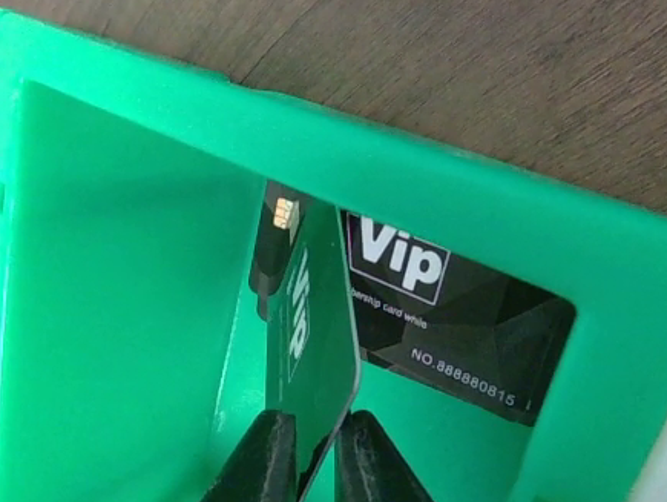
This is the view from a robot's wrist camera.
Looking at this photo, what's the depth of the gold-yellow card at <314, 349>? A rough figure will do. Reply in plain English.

There isn't a gold-yellow card in this view.

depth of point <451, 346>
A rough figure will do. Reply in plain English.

Point <451, 346> sits about 0.15 m away.

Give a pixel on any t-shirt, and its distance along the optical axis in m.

I can't see the t-shirt here.

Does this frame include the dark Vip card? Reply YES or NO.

YES

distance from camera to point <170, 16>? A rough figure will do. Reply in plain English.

Roughly 0.19 m.

